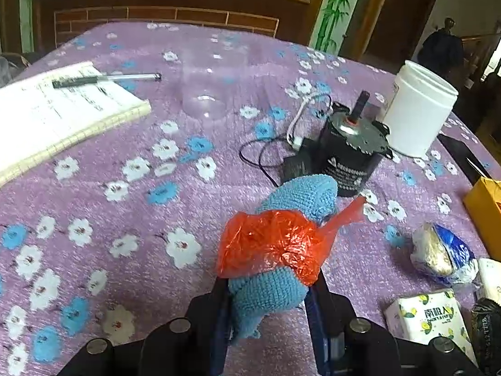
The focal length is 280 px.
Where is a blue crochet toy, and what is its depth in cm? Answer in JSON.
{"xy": [276, 290], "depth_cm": 9.3}
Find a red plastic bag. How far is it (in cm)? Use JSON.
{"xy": [266, 241], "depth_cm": 10.1}
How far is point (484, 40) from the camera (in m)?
2.163
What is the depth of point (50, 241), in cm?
14.1
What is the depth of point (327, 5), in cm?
102.7
